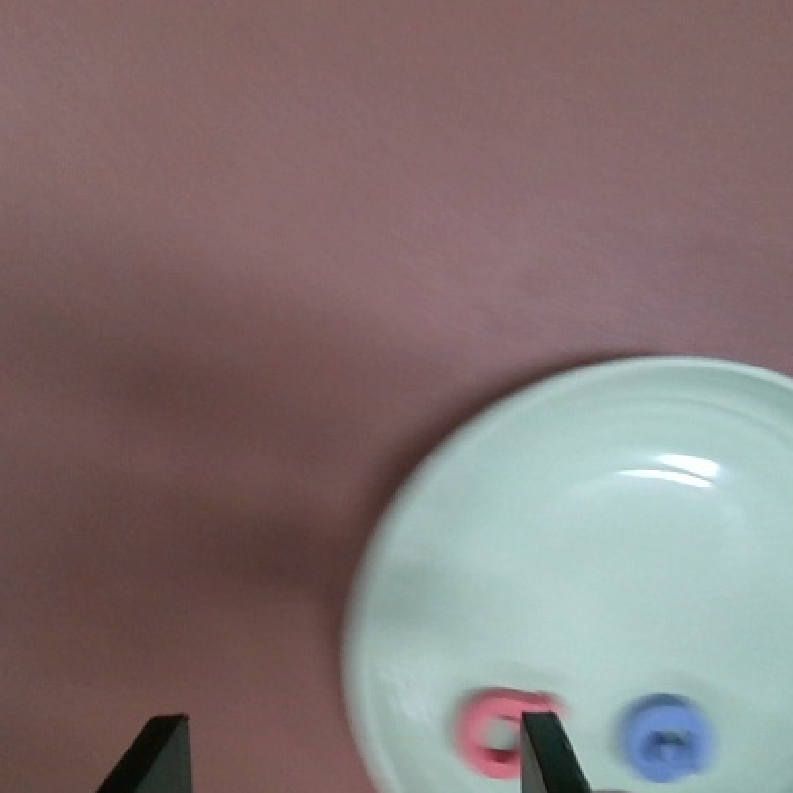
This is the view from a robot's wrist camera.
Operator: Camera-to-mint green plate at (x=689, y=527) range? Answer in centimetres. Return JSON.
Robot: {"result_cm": 25.4}
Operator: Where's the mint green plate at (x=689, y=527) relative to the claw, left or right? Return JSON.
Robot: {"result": "right"}
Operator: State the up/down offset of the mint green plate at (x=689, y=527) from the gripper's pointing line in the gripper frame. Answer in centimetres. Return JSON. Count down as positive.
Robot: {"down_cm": -2.9}
